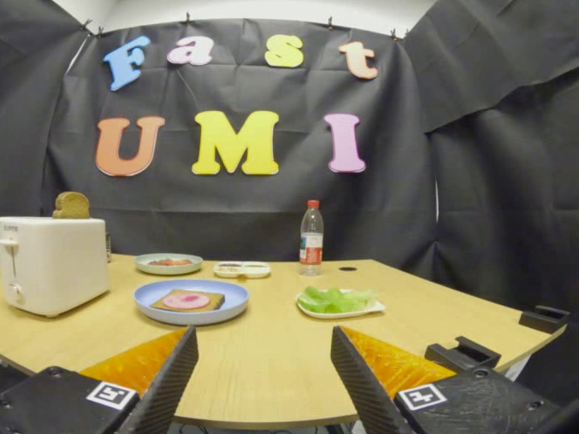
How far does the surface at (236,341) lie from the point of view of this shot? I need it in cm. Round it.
33 centimetres
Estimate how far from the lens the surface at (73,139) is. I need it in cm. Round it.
90 centimetres
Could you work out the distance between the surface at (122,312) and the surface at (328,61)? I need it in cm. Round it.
140 centimetres
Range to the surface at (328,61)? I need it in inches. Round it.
45 inches
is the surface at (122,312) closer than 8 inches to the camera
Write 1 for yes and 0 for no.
0
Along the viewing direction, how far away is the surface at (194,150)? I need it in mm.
1061 millimetres
